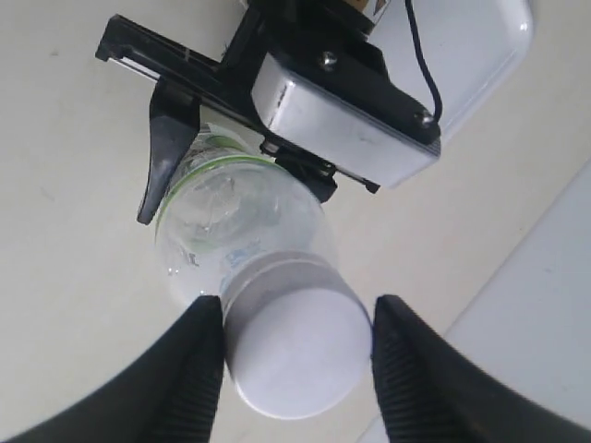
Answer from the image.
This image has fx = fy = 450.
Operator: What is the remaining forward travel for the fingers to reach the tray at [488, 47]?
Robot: It's 33.2 cm.
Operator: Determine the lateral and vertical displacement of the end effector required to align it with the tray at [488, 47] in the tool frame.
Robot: It's 17.7 cm to the right and 6.1 cm up.
